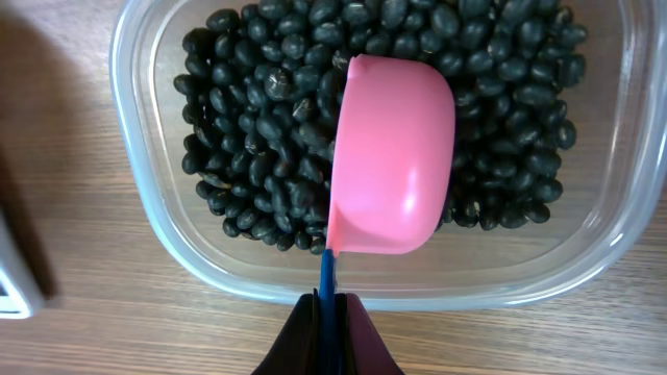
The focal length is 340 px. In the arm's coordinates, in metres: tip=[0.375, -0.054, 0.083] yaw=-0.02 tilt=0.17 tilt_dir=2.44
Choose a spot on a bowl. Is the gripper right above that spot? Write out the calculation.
Bowl: pixel (475, 269)
Spot straight below the gripper: (354, 196)
Error right in the image ≈ 0.069 m
Error up in the image ≈ -0.038 m
Image right, in the arm's axes = (cos(yaw), sin(yaw)) = (cos(-0.02), sin(-0.02)) = (1.000, -0.020)
Image up, in the arm's axes = (-sin(yaw), cos(yaw)) = (0.020, 1.000)
Move = error right * image right + error up * image up = 0.069 * (1.000, -0.020) + (-0.038) * (0.020, 1.000) = (0.068, -0.039) m
New position = tip + move = (0.375, -0.054) + (0.068, -0.039) = (0.443, -0.093) m
Distance to move = sqrt(0.068^2 + (-0.039)^2) = 0.078 m
Lined up (within 0.02 m)? 0.078 >= 0.02, so no
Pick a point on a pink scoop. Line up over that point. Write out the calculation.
Pink scoop: pixel (394, 139)
Spot straight below the gripper: (354, 196)
Error right in the image ≈ 0.016 m
Error up in the image ≈ 0.045 m
Image right, in the arm's axes = (cos(yaw), sin(yaw)) = (cos(-0.02), sin(-0.02)) = (1.000, -0.020)
Image up, in the arm's axes = (-sin(yaw), cos(yaw)) = (0.020, 1.000)
Move = error right * image right + error up * image up = 0.016 * (1.000, -0.020) + 0.045 * (0.020, 1.000) = (0.017, 0.045) m
New position = tip + move = (0.375, -0.054) + (0.017, 0.045) = (0.392, -0.009) m
Distance to move = sqrt(0.017^2 + 0.045^2) = 0.048 m
Lined up before moving (within 0.02 m)? 0.048 >= 0.02, so no
